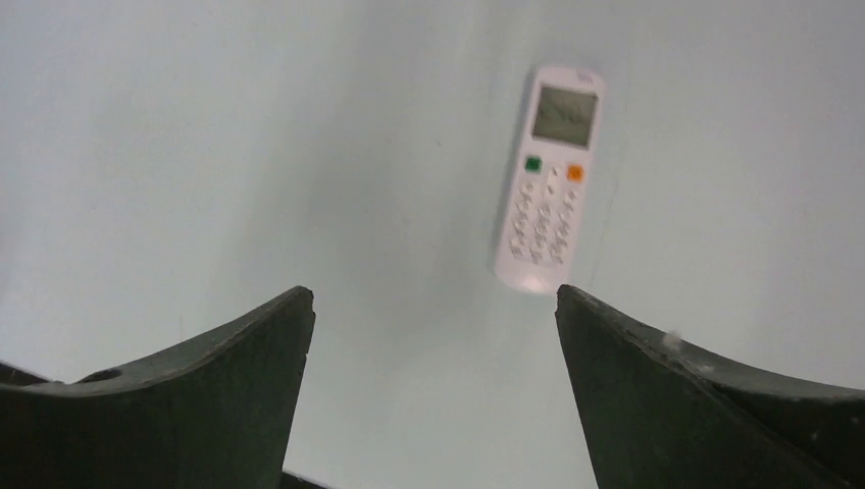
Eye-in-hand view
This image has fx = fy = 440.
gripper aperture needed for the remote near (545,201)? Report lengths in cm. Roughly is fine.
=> It measures about 5 cm.
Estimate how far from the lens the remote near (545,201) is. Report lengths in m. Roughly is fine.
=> Somewhere near 0.29 m.
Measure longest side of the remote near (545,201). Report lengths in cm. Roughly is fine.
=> Somewhere around 15 cm.
